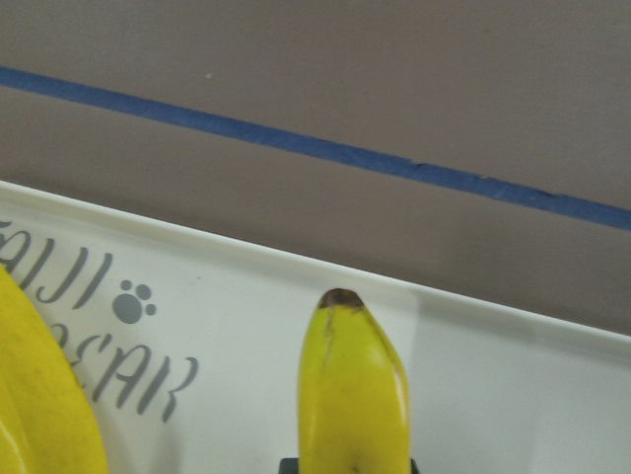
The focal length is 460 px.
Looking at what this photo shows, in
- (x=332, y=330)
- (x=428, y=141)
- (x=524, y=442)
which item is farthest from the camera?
(x=428, y=141)

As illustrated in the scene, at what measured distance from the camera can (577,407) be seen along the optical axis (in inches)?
7.76

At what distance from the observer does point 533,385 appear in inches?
7.84

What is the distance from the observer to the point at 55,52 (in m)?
0.233

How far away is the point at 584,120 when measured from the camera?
8.77 inches

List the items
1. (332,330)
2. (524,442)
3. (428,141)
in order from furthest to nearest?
(428,141), (524,442), (332,330)

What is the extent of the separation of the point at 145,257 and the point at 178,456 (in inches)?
3.48

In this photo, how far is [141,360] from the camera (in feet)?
0.669

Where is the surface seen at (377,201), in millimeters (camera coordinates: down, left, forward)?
(-18, -29, 217)

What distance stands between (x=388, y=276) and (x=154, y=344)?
109mm

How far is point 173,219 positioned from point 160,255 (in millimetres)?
18

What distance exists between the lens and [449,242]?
8.40 inches

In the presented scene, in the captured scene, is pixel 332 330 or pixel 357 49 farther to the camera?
pixel 357 49

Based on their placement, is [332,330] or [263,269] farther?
[263,269]

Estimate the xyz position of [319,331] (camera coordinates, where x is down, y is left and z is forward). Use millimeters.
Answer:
(27, -1, 135)

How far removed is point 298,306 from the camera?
0.207 meters

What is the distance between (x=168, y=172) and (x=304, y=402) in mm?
140

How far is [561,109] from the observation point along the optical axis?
22.4cm

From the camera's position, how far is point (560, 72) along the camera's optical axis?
0.227 meters

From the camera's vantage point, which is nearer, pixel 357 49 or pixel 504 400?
pixel 504 400

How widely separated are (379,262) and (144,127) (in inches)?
5.19

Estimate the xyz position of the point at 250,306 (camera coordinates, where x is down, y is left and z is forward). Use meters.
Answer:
(0.030, 0.029, 0.207)

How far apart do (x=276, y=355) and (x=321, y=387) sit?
3.24 inches
